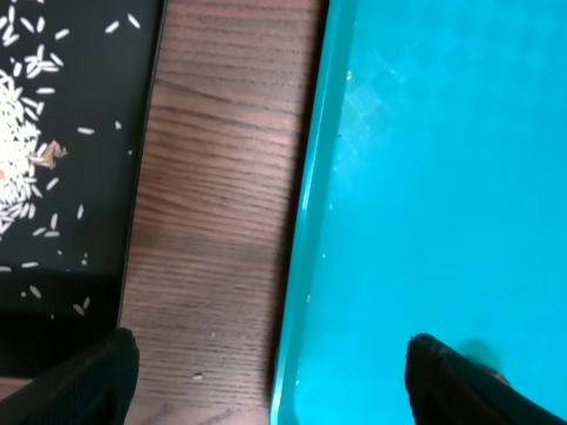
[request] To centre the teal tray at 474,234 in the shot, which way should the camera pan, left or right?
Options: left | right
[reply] right
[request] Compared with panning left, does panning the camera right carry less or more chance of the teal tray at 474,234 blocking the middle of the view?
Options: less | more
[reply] more
